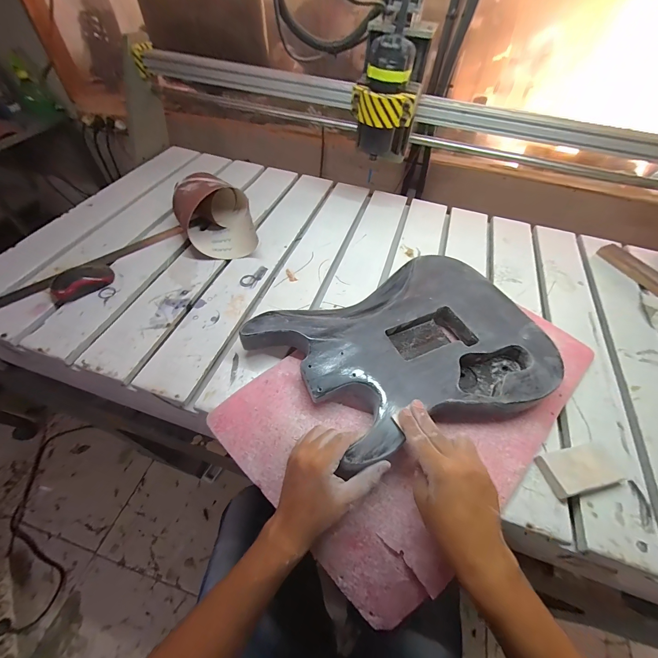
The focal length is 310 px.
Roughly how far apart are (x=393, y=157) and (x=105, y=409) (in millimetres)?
1354

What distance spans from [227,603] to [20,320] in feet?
1.778

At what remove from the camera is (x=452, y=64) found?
2.241ft

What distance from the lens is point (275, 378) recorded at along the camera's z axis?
17.82 inches

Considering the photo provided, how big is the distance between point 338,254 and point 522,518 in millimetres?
526

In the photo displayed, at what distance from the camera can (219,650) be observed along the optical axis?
0.295 meters

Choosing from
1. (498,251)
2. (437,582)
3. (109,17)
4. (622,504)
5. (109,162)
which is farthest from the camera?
(109,17)

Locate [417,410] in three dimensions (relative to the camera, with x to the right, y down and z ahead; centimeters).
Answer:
(10.9, 10.0, 37.6)

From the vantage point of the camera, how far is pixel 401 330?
49.0cm

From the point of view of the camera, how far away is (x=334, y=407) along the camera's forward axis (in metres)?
0.434

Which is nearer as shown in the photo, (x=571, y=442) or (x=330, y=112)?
(x=571, y=442)

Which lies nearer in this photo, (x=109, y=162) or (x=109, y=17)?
(x=109, y=162)

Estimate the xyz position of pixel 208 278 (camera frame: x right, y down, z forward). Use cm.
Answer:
(-23.1, -9.8, 58.8)

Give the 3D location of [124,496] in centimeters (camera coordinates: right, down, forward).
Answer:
(-69.4, 56.8, 104.1)

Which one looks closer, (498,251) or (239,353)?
(239,353)

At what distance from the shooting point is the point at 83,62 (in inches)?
66.71

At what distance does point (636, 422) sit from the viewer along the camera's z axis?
1.491ft

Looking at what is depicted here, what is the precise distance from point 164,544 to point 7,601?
0.404 metres

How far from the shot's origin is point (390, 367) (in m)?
0.422

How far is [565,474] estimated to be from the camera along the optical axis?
1.265 ft

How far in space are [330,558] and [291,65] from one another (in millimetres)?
1299

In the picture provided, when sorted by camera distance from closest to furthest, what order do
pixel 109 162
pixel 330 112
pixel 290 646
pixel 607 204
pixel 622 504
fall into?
pixel 622 504 → pixel 290 646 → pixel 607 204 → pixel 330 112 → pixel 109 162

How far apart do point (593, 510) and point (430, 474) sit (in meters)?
0.244
